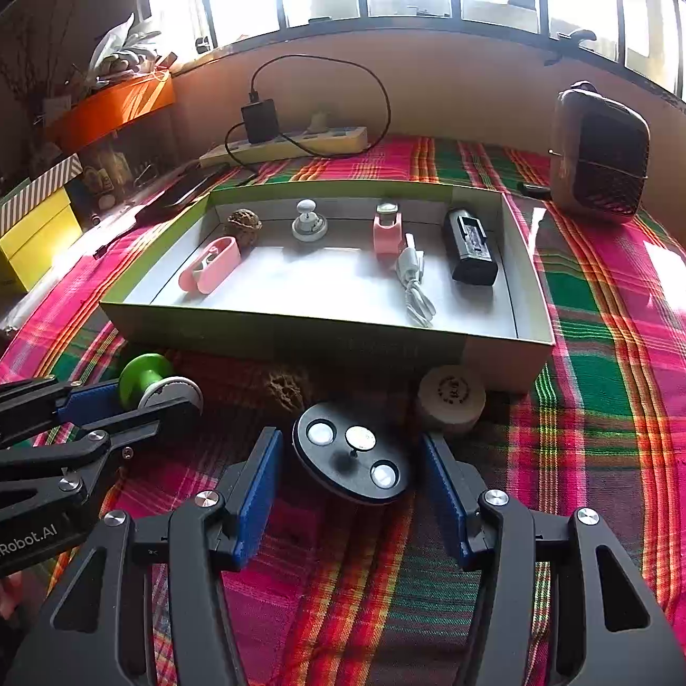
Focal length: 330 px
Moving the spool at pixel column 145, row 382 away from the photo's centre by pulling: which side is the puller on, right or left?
Left

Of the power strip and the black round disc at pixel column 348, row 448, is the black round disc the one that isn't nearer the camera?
No

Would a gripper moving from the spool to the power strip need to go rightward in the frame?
Yes

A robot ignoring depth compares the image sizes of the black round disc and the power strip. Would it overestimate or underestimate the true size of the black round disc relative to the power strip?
Overestimate

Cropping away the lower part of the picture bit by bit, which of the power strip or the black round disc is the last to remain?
The power strip

